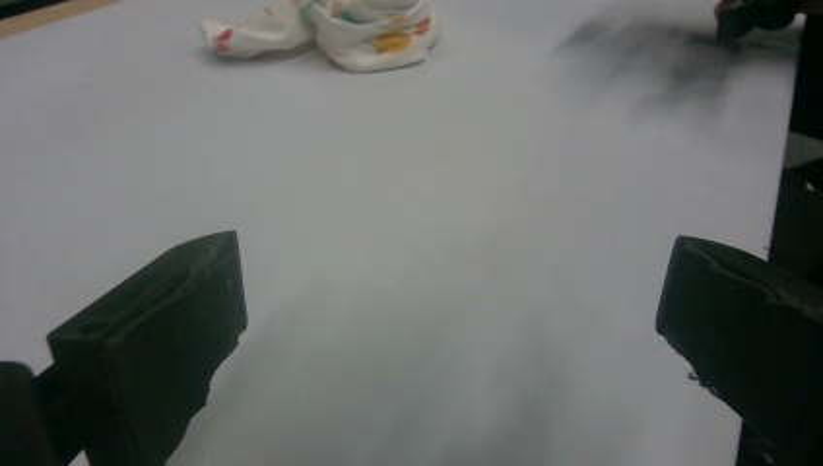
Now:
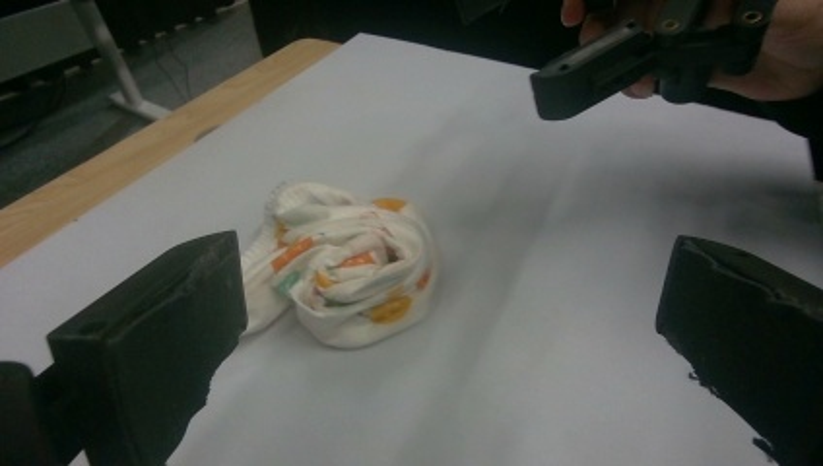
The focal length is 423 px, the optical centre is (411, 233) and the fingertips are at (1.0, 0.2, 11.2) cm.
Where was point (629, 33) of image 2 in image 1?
out of view
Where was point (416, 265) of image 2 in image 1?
[417, 3]
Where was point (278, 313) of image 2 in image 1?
[302, 41]
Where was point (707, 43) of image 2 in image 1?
out of view
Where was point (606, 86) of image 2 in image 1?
out of view
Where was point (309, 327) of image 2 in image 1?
[325, 43]
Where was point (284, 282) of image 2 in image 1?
[310, 3]
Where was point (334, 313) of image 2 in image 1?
[347, 26]
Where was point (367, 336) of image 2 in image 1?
[371, 63]
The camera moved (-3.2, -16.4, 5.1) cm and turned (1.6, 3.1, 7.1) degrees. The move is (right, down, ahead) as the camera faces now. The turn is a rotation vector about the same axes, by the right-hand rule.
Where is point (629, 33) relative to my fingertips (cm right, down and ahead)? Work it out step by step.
Same point in image 1: out of view, so can't triangulate
Depth ≈ 14.9 cm
Right of the camera = (x - centre x) × depth / focal length = (629 - 411) × 14.9 / 423 = 7.7 cm
Down from the camera = (y - centre y) × depth / focal length = (33 - 233) × 14.9 / 423 = -7.0 cm
Offset = (right, down, depth) - fingertips = (7.7, -7.0, 14.9) - (1.0, 0.2, 11.2) = (6.7, -7.2, 3.7) cm
Is that point where the fingertips would close? no
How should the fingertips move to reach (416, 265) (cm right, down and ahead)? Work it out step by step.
Same point in image 1: (417, 3)
Lens distortion: small
Without the rotation = (417, 3) rotated by (-1.6, -3.1, -7.1) degrees = (367, 20)
Shift in y = 20 - 265 = -245 px
Pixels from centre = 20 - 233 = -213 px
Depth = (focal length × move down - pixels from centre × move ahead) / shift = (423 × (-16.4) - (-213) × 5.1) / (-245) = (-6937.2 - (-1086.3)) / (-245) = -5850.9 / (-245) = 23.9 cm
Right of the camera = (x - centre x) × depth / focal length = (416 - 411) × 23.9 / 423 = 0.3 cm
Down from the camera = (y - centre y) × depth / focal length = (265 - 233) × 23.9 / 423 = 1.8 cm
Offset = (right, down, depth) - fingertips = (0.3, 1.8, 23.9) - (1.0, 0.2, 11.2) = (-0.7, 1.6, 12.7) cm
Is that point where the fingertips would close? no
